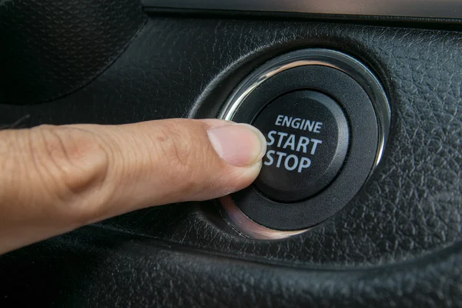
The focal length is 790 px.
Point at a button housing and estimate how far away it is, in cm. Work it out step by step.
Position in the image: (360, 145)
Endpoints: (268, 238), (345, 55)
Apparent size = sqrt((345 - 268)^2 + (238 - 55)^2) = 199 px
Actual size: about 4.0 cm
Depth = focal length * actual size / apparent size = 790 * 4.0 / 199 = 15.9 cm
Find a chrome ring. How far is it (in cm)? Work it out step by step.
Position in the image: (285, 65)
Endpoints: (226, 219), (348, 56)
Apparent size = sqrt((348 - 226)^2 + (219 - 56)^2) = 204 px
Actual size: about 4.2 cm
Depth = focal length * actual size / apparent size = 790 * 4.2 / 204 = 16.3 cm
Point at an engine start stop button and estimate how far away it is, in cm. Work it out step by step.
Position in the image: (301, 145)
Endpoints: (284, 202), (316, 92)
Apparent size = sqrt((316 - 284)^2 + (202 - 92)^2) = 115 px
Actual size: about 2.3 cm
Depth = focal length * actual size / apparent size = 790 * 2.3 / 115 = 15.8 cm
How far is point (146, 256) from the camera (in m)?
0.15
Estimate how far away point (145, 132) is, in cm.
15.1
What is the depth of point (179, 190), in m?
0.15
